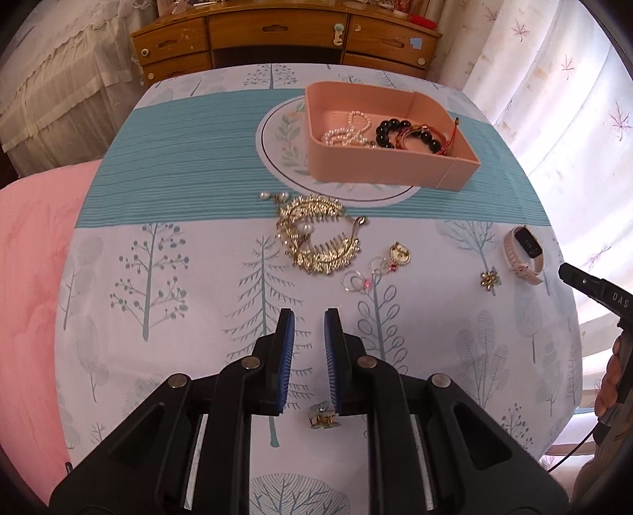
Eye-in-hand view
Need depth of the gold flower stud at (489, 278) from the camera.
19.5 centimetres
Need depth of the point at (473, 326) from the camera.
17.4 centimetres
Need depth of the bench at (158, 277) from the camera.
17.5 centimetres
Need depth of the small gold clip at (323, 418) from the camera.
13.5 centimetres
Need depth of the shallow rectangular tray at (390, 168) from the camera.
21.2 centimetres
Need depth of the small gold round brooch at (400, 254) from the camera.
19.6 centimetres
